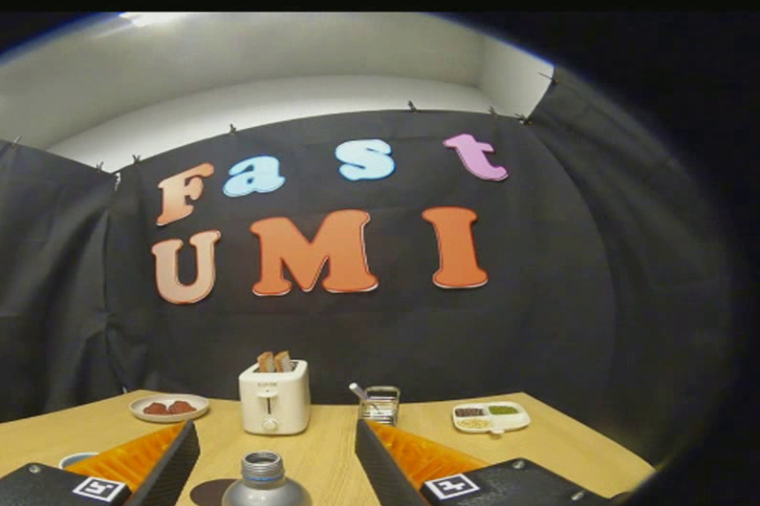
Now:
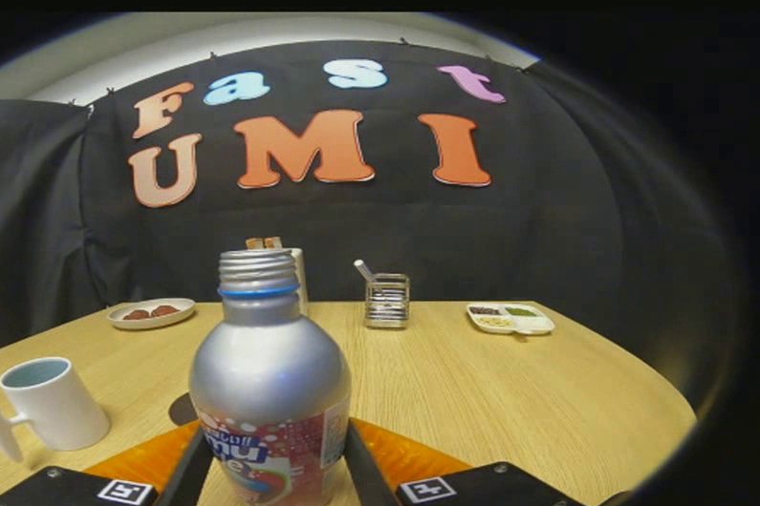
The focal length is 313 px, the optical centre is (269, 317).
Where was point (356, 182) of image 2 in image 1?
[360, 293]
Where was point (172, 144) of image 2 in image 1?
[193, 239]
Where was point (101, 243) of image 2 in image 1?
[122, 330]
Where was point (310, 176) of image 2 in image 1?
[318, 286]
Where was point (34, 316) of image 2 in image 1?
[54, 388]
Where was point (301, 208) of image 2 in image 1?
[309, 318]
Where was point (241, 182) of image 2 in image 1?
[255, 289]
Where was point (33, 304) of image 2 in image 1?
[53, 377]
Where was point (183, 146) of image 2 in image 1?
[203, 243]
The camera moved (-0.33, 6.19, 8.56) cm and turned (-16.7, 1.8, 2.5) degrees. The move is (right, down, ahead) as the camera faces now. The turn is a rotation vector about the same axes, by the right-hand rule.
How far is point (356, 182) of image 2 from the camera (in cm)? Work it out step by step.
Same point in image 1: (360, 293)
Lens distortion: too large to triangulate
Estimated depth ~ 72.1 cm
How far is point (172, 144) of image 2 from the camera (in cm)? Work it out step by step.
Same point in image 1: (193, 239)
Lens distortion: too large to triangulate
Estimated depth ~ 81.3 cm
